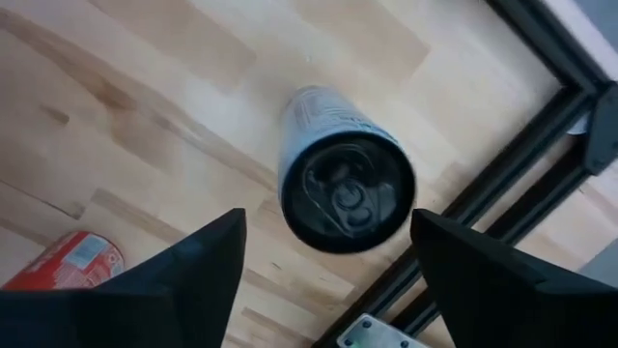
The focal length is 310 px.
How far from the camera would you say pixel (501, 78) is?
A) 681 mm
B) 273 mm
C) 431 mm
B) 273 mm
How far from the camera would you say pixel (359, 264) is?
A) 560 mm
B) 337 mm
B) 337 mm
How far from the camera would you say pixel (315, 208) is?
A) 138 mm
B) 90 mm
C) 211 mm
A) 138 mm
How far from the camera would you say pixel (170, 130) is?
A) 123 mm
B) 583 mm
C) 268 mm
C) 268 mm
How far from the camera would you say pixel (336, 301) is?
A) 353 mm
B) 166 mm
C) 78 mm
A) 353 mm
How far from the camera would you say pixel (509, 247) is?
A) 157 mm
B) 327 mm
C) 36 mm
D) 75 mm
D) 75 mm
